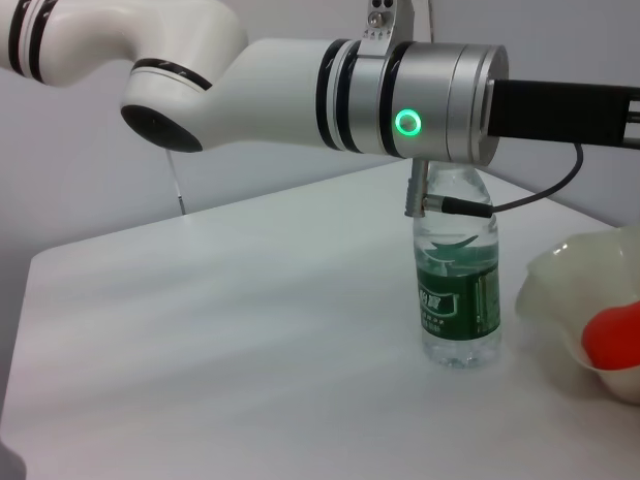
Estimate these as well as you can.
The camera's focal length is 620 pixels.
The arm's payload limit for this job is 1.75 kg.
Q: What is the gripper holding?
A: The gripper's fingers are mostly out of view, so I can't tell whether it's holding anything.
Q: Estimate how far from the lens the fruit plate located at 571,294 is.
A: 49.1 cm
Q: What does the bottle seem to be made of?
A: It seems to be made of clear plastic.
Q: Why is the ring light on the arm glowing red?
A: The ring light on the arm is glowing green, not red.
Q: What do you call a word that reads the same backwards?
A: It is called a palindrome.
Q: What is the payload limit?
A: The payload limit is 1.75 kg.
